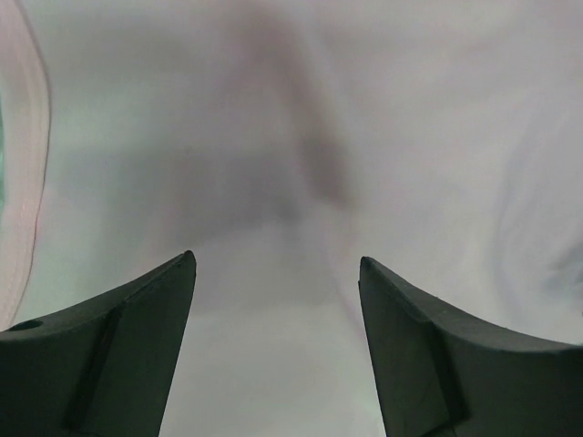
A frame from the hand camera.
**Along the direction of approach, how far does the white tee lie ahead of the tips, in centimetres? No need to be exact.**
Approx. 7 cm.

